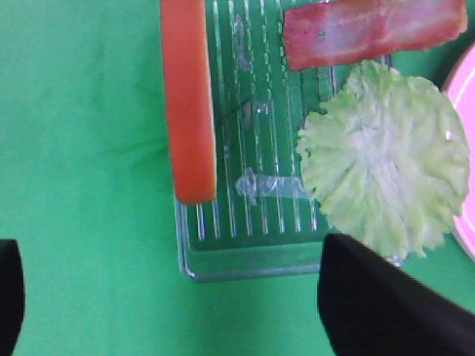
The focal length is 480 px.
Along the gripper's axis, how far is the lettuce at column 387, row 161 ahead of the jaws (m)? Approximately 0.163 metres.
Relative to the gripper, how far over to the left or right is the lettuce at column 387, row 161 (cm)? Right by 13.2 centimetres.
